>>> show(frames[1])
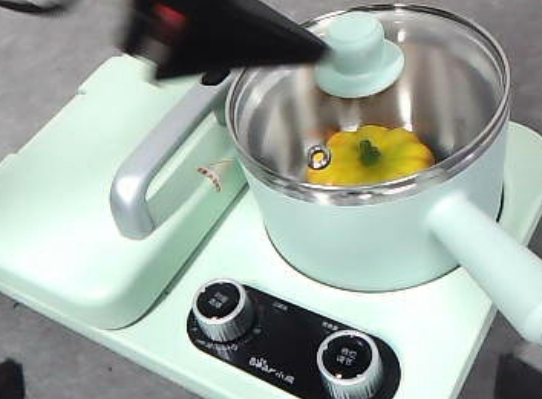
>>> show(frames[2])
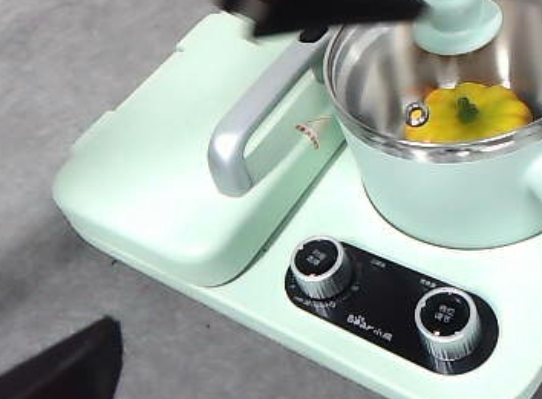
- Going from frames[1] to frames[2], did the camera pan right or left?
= left
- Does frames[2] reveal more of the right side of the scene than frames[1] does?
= no
